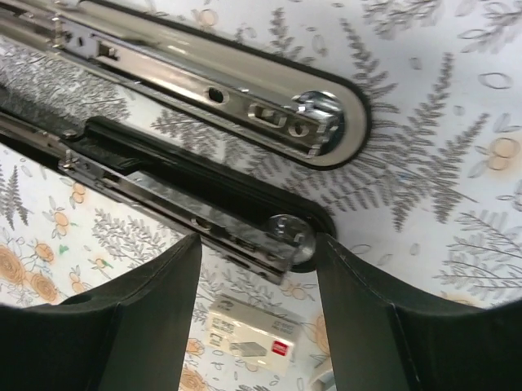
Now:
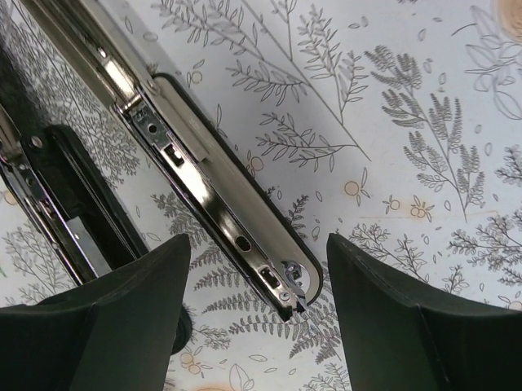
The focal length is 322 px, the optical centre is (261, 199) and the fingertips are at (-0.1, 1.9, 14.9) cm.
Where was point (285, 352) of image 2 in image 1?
[387, 226]
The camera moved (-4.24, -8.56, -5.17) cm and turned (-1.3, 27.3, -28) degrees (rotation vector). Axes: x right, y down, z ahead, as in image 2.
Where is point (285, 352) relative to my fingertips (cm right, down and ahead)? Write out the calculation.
Same point in image 1: (387, 226)
Lens distortion: small
With the camera's turn undone = (387, 226) rotated by (1.3, -27.3, 28) degrees = (209, 234)
Parallax in y = 234 − 352 = -118 px
Pixels from centre = 234 − 199 = 35 px
Depth = (focal length × move down − pixels from centre × move ahead) / parallax = (322 × (-8.56) − 35 × (-5.17)) / (-118) = (-2756.32 − (-180.95)) / (-118) = -2575.37 / (-118) = 21.8 cm
Right of the camera = (x − centre x) × depth / focal length = (285 − 261) × 21.8 / 322 = 1.6 cm
Down from the camera = (y − centre y) × depth / focal length = (352 − 199) × 21.8 / 322 = 10.4 cm
Offset = (right, down, depth) − fingertips = (1.6, 10.4, 21.8) − (-0.1, 1.9, 14.9) = (1.7, 8.5, 6.9) cm
Is that point where the fingertips would close? no
